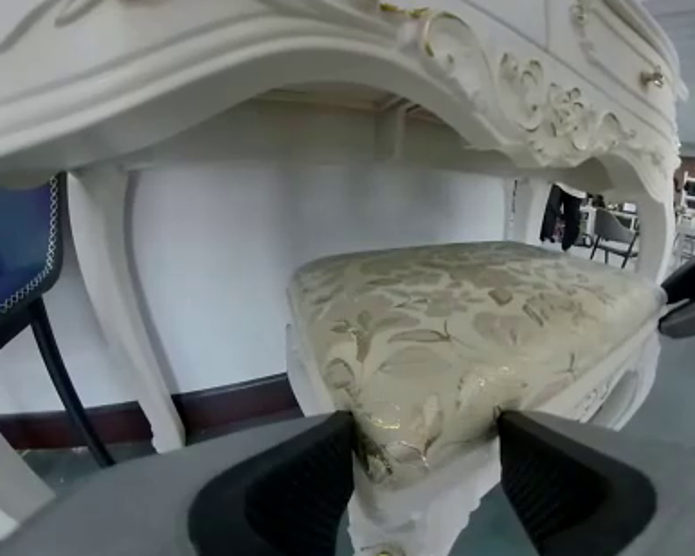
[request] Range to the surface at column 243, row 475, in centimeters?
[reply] 6
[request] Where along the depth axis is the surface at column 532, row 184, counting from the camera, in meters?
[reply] 0.57
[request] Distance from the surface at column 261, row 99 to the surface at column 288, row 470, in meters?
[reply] 0.50
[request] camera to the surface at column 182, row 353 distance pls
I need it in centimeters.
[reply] 52
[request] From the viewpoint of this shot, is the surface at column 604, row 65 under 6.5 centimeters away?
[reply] No
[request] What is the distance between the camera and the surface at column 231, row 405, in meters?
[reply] 0.58
